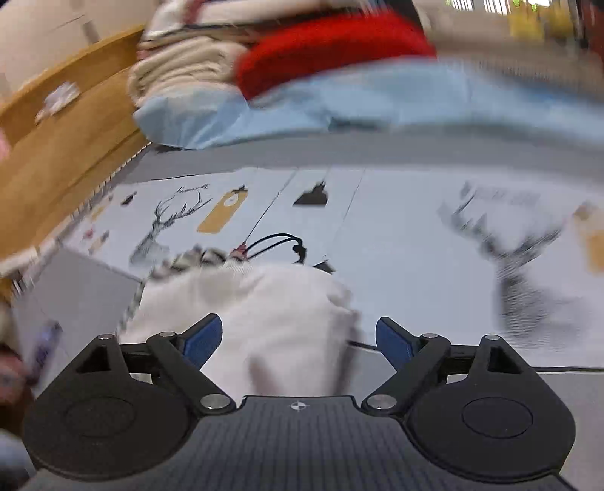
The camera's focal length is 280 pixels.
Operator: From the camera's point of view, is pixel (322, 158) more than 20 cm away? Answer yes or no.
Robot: Yes
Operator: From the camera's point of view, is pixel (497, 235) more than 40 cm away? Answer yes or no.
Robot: No
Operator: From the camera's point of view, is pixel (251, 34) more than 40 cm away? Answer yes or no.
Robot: Yes
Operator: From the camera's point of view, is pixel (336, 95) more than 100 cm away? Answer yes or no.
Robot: No
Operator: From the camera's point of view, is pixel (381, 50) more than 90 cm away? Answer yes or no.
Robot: No
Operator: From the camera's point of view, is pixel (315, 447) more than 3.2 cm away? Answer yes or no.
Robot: Yes
